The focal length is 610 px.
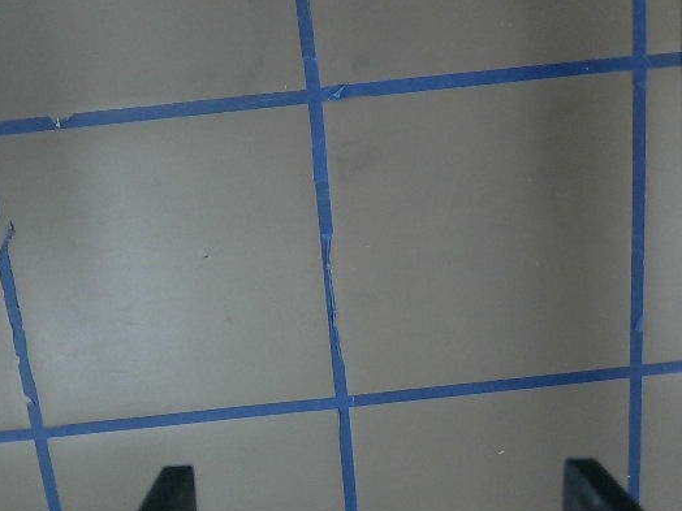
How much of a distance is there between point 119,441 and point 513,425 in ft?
1.055

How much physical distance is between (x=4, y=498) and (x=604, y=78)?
57.6 cm

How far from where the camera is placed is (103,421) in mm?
482

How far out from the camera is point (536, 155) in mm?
453

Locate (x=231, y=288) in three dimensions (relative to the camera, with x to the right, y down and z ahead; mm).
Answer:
(-85, 25, 464)

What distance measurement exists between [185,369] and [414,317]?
185mm

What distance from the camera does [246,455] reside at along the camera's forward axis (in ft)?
1.622

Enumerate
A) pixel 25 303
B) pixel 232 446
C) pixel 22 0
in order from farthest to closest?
pixel 232 446
pixel 25 303
pixel 22 0

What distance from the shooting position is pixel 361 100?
0.439 m

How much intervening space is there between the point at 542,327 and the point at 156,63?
1.156 feet

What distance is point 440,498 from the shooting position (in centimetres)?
51.0

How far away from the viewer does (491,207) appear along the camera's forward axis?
460mm

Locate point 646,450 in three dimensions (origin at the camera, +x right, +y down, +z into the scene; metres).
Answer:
(0.256, 0.164, 0.510)

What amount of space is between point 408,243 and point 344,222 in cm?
5.1

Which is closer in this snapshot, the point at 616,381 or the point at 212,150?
the point at 212,150

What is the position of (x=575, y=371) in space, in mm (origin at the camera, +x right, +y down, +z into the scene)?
(189, 94, 492)

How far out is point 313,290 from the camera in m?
0.467

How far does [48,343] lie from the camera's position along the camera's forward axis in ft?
1.529

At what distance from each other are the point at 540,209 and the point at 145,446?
365 mm

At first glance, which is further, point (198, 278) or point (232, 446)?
point (232, 446)

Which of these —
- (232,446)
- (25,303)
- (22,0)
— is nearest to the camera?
(22,0)

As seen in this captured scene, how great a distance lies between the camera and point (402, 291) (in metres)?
0.471
